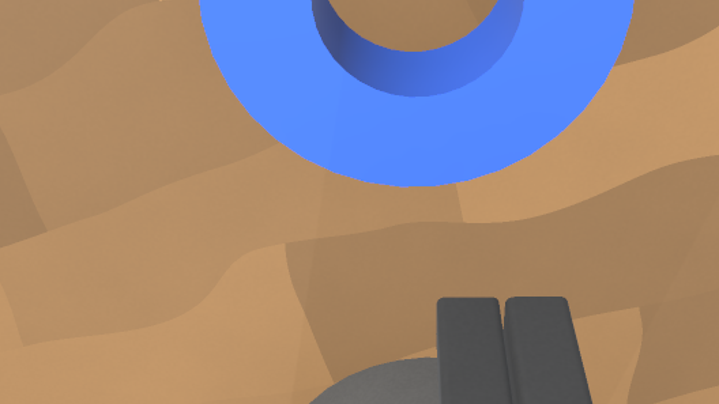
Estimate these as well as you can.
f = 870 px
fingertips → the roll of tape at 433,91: 0.04 m.
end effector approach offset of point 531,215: 0.04 m.
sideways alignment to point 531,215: 0.01 m to the right.
